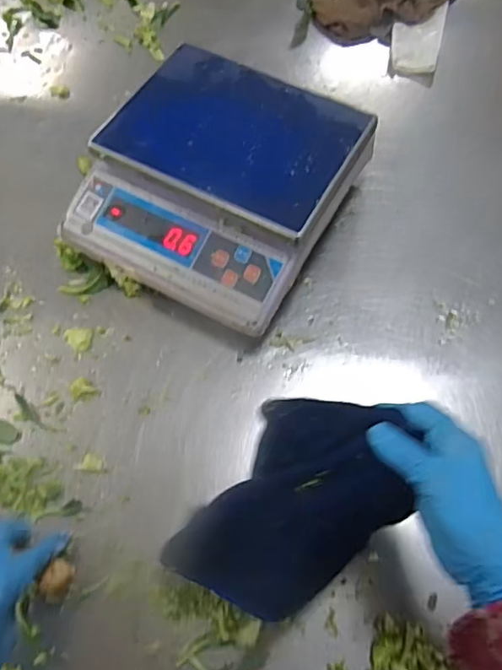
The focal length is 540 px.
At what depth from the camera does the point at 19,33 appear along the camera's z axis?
893 mm

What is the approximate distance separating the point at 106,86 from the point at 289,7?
1.123ft

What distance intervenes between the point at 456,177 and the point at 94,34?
0.63 m

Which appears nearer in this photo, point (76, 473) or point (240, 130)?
point (76, 473)

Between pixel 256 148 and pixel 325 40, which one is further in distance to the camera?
pixel 325 40

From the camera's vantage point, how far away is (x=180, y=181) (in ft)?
1.98

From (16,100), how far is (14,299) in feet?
1.19

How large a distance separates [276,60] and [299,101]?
0.24 meters

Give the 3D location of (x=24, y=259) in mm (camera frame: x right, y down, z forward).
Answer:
(-284, -95, 694)

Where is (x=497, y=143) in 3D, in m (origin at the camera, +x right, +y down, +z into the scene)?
(0.353, -0.274, 0.762)

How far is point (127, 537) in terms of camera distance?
54.0cm

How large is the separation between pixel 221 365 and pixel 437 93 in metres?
0.55

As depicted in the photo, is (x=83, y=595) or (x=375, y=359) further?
(x=375, y=359)

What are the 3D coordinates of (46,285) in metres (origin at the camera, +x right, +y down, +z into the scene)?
(-0.250, -0.061, 0.677)

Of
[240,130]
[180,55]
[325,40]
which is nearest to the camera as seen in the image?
[240,130]

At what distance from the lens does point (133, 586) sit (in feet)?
1.70

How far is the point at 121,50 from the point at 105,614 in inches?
31.38

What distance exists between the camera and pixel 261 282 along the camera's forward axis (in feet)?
1.95

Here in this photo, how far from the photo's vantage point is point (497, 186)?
74.7 centimetres

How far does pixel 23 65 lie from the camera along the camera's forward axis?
861 mm

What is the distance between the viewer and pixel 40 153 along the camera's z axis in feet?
2.53

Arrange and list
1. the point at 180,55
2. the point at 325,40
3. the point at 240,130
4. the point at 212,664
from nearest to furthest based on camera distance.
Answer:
the point at 212,664, the point at 240,130, the point at 180,55, the point at 325,40

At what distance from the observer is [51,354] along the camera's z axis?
635mm
